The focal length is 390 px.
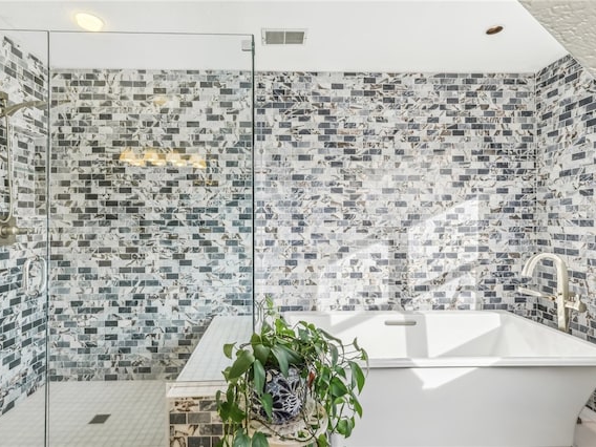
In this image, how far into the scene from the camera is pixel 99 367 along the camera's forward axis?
183 cm

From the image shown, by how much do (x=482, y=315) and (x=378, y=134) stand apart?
1619mm

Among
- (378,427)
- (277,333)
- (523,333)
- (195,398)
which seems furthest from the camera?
(523,333)

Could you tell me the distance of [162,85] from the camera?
1.86 meters

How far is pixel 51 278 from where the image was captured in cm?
183

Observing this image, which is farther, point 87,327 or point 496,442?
point 496,442

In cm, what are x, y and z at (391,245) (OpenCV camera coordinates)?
(75, 17, 314)

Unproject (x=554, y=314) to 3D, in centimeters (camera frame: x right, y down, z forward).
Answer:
(193, 69, 299)

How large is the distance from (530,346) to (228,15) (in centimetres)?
290

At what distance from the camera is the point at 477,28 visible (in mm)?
2416

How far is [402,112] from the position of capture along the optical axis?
3.14m

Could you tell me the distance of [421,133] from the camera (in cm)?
316

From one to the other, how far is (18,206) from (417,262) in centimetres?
270

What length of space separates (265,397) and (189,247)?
3.08 ft

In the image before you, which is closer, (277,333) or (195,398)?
(277,333)

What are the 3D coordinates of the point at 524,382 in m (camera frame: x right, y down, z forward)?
(1.22, 0.86, 2.14)

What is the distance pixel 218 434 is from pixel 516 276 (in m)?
2.67

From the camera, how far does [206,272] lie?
6.19 feet

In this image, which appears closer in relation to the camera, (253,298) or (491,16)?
(253,298)

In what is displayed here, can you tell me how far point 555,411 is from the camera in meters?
2.18

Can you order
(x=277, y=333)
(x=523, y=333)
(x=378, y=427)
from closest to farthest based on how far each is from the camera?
(x=277, y=333)
(x=378, y=427)
(x=523, y=333)

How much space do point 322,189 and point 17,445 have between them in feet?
7.85

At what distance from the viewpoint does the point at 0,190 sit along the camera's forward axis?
1914mm
